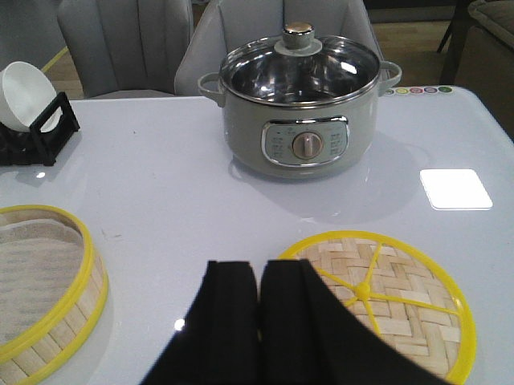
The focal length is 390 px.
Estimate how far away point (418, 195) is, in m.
0.573
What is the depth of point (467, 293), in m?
0.451
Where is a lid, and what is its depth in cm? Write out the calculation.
Pixel: (274, 63)
Edges: (222, 64), (379, 64)
Apparent span = 379 - 222 = 157 px
Actual span ≈ 23.4 cm
Depth = focal length × actual span / apparent span = 390 × 23.4 / 157 = 58.1 cm
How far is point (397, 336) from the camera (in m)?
0.381
